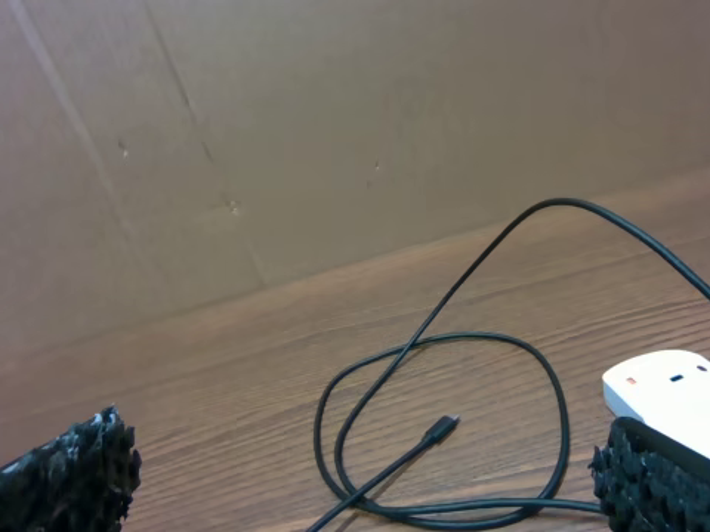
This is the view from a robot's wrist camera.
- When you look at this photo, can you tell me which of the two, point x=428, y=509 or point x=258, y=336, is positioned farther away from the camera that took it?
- Point x=258, y=336
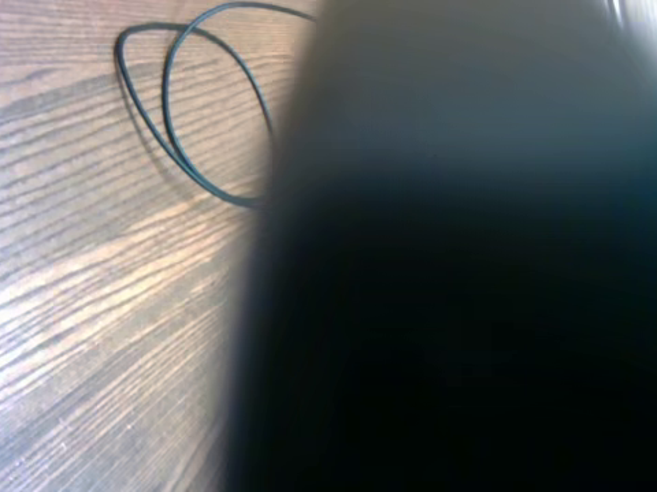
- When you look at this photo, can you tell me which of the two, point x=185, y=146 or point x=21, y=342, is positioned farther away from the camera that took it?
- Point x=185, y=146
